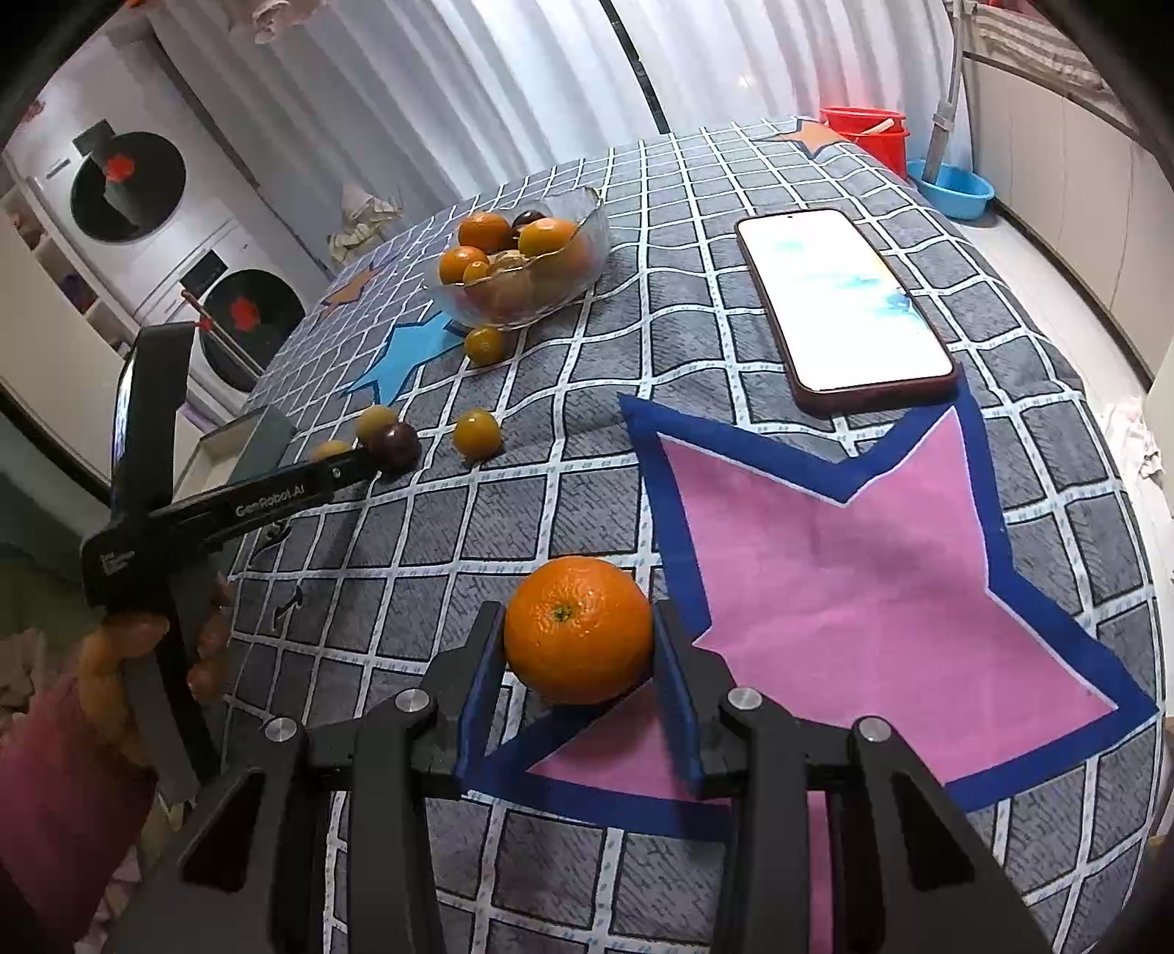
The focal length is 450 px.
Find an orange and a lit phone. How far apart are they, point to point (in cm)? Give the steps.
Orange: pixel (577, 627), depth ≈ 9.8 cm
Lit phone: pixel (844, 300), depth ≈ 16.4 cm
Difference across the image ≈ 17.1 cm
Depth difference = 16.4 - 9.8 = 6.6 cm
Distance = √(difference across the image² + depth difference²) = √(17.1² + 6.6²) = 18.3 cm
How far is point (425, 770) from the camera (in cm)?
6.1
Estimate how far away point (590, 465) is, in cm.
18.1
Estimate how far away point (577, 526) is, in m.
0.167
